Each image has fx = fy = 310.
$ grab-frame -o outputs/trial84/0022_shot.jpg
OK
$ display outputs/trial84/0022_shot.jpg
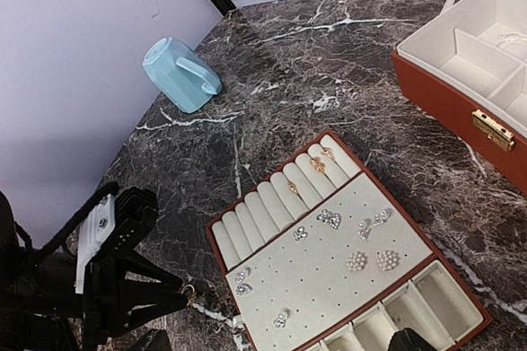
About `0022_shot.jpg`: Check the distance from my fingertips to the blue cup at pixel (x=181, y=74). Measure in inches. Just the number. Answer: 16.2
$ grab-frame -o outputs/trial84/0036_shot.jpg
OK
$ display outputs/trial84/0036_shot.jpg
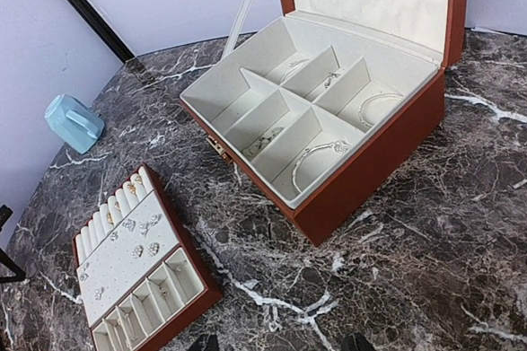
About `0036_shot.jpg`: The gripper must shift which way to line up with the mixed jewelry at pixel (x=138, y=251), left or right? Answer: left
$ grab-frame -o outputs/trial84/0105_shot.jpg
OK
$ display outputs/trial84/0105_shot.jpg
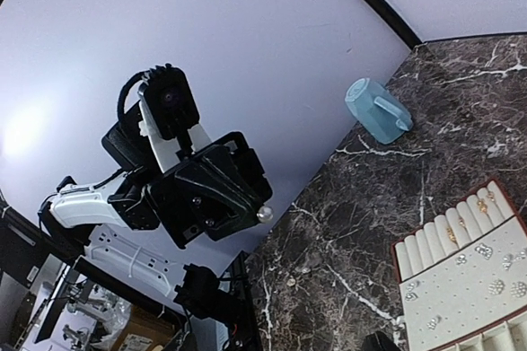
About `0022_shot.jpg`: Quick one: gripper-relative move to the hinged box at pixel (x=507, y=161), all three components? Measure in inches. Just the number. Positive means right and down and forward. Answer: [6.7, -1.1, 4.5]
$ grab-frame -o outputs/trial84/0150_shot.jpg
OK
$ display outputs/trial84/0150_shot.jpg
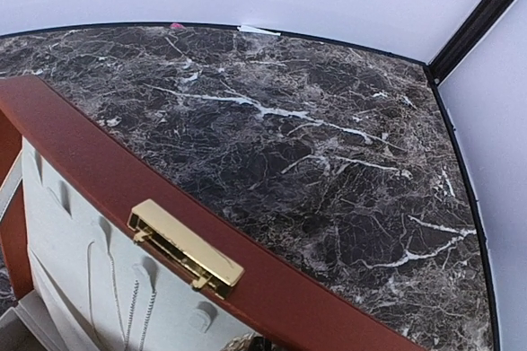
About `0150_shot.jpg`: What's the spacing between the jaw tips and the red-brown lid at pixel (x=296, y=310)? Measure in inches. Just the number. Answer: 0.9
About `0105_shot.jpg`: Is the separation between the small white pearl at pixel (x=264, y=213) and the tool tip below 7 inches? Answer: Yes.
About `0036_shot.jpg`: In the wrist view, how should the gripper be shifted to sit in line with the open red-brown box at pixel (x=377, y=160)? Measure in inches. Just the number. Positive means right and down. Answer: [2.9, -0.5]
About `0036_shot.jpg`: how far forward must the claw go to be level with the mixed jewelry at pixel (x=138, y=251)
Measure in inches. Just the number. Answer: 6.8
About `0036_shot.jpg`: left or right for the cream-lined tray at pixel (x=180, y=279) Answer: left
